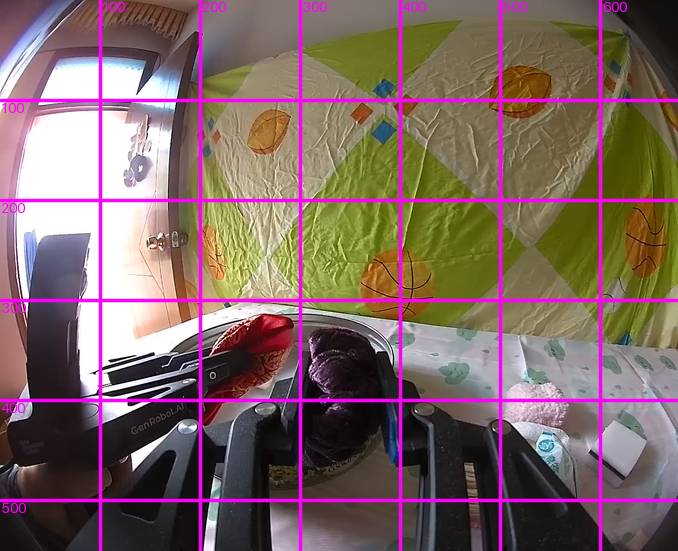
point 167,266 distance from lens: 77 centimetres
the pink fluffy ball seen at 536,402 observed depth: 18 centimetres
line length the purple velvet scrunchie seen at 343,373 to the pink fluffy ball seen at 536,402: 22 centimetres
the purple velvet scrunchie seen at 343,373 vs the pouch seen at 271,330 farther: the pouch
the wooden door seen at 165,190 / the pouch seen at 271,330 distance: 85 centimetres
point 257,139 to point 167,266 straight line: 55 centimetres
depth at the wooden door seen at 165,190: 70 centimetres
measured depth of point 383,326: 51 centimetres
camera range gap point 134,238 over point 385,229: 44 centimetres
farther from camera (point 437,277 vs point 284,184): point 284,184
